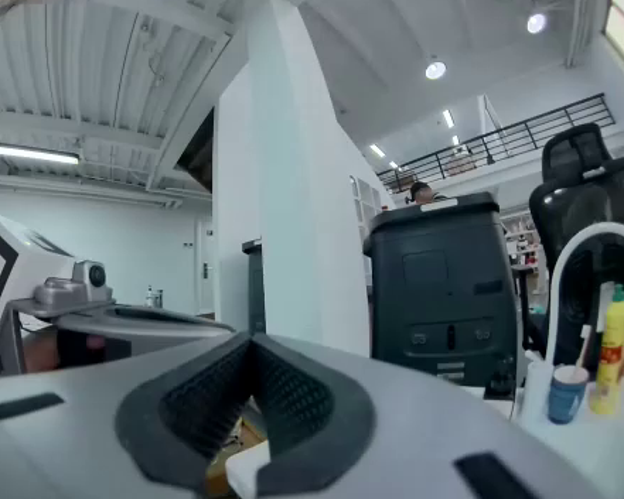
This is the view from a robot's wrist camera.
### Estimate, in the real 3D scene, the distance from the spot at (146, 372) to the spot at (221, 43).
1.824 metres

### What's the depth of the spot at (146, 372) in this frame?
0.058 metres

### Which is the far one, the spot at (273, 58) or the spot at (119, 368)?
The spot at (273, 58)

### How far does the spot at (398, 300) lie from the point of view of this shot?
0.796 metres

